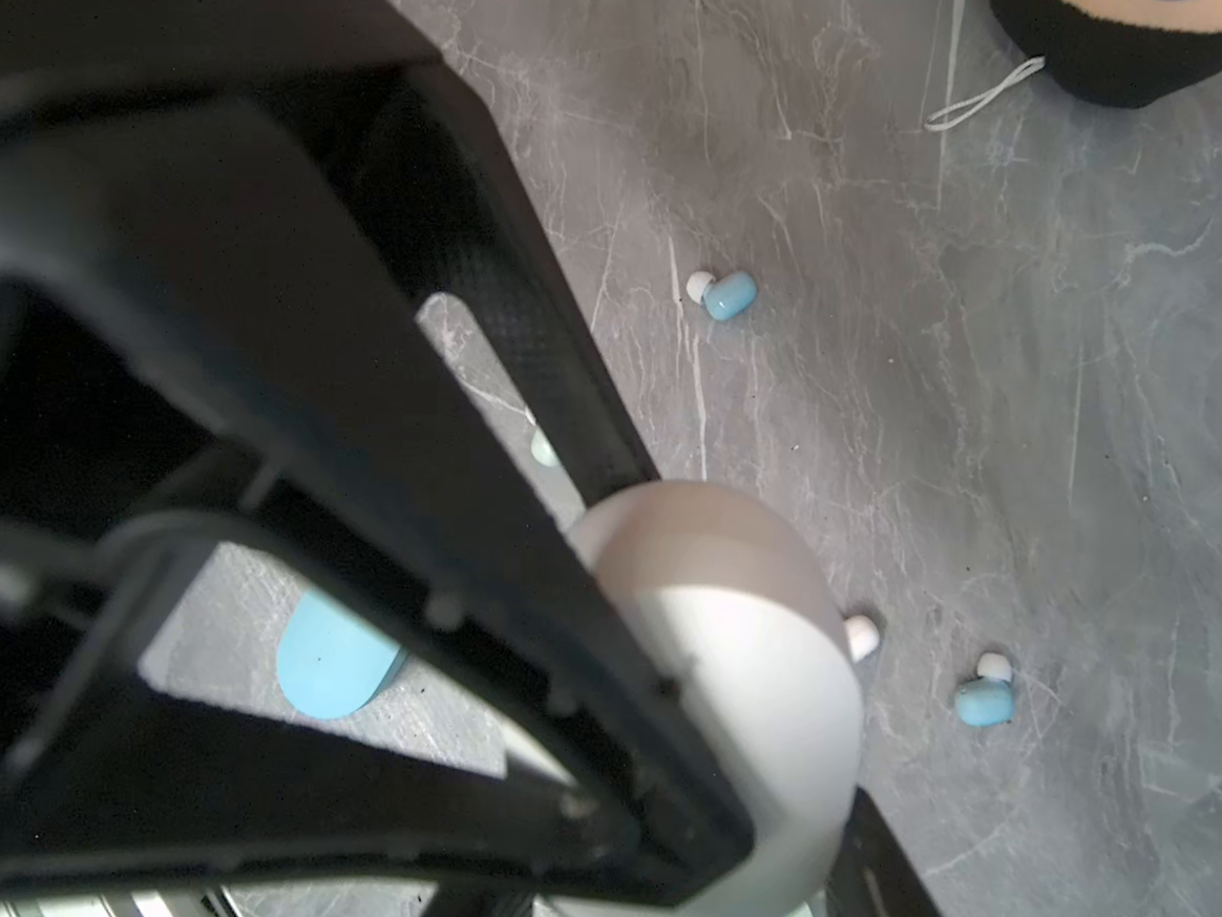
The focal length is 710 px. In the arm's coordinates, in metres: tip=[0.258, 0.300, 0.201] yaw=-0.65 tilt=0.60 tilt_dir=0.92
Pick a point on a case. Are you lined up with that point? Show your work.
Case: pixel (734, 684)
Going straight down, the gripper lands at: (674, 822)
Offset right in the image ≈ 0.006 m
Offset up in the image ≈ 0.021 m
Image right, in the arm's axes = (cos(yaw), sin(yaw)) = (cos(-0.65), sin(-0.65)) = (0.796, -0.605)
Image up, in the arm's axes = (-sin(yaw), cos(yaw)) = (0.605, 0.796)
Move = offset right · image right + offset up · image up = 0.006 · (0.796, -0.605) + 0.021 · (0.605, 0.796) = (0.017, 0.013) m
New position = tip + move = (0.258, 0.300) + (0.017, 0.013) = (0.275, 0.313) m
Distance to move = √(0.017² + 0.013²) = 0.021 m
Lined up (within 0.02 m)? 0.021 ≥ 0.02, so no
